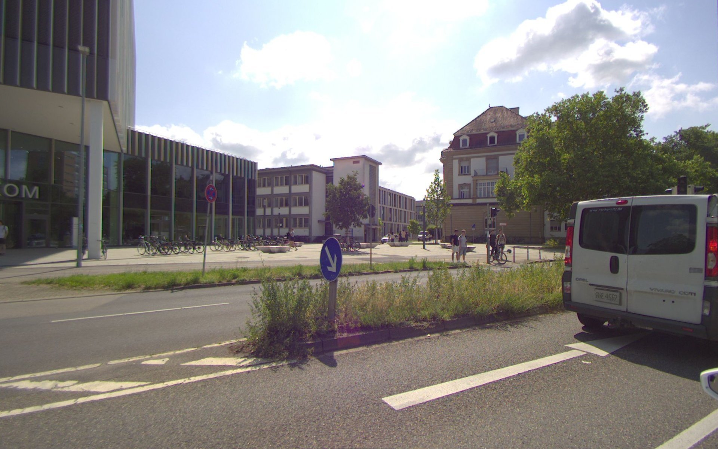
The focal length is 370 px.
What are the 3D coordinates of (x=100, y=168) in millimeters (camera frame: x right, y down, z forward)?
(-14117, -3037, 19857)

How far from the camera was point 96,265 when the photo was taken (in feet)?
48.2

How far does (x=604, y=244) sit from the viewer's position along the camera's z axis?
15.9 feet

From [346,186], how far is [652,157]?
1284 inches

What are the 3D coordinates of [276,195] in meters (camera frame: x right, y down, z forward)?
(-13.44, -4.77, 58.43)

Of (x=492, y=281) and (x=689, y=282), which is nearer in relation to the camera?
(x=689, y=282)

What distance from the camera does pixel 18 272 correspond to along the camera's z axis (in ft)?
41.1

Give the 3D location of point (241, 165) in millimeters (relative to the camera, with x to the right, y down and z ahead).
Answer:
(-14654, -7244, 44738)

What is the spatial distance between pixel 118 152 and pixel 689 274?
37693 millimetres

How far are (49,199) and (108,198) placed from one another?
44772 mm

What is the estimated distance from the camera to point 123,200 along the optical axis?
32.4 metres

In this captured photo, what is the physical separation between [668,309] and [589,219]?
1967 mm

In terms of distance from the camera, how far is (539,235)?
53641mm

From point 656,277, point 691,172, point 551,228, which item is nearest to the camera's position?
point 656,277

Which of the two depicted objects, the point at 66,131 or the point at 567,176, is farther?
the point at 567,176

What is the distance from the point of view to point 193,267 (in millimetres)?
13473

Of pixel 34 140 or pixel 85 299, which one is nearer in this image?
pixel 85 299

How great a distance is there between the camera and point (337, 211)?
27571mm

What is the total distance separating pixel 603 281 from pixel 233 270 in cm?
1057

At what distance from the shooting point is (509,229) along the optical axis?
55440 millimetres

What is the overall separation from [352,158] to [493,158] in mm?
23086

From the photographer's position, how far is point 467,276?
287 inches

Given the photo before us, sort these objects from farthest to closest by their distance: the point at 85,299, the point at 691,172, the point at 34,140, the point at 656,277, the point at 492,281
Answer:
1. the point at 691,172
2. the point at 34,140
3. the point at 85,299
4. the point at 492,281
5. the point at 656,277
